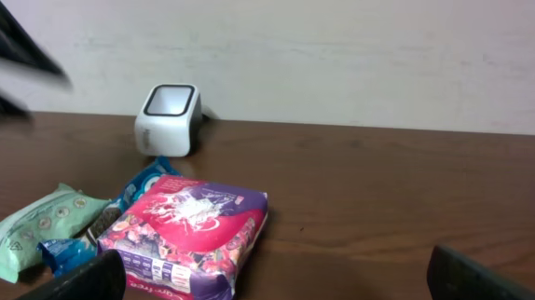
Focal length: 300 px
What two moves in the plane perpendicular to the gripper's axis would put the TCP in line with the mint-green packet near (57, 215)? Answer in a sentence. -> Aligning the claw with the mint-green packet near (57, 215) in the end effector's frame takes 22.5 centimetres to the left and 10.6 centimetres down.
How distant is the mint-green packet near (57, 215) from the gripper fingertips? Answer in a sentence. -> The straight-line distance between the gripper tips and the mint-green packet near (57, 215) is 31.3 centimetres.
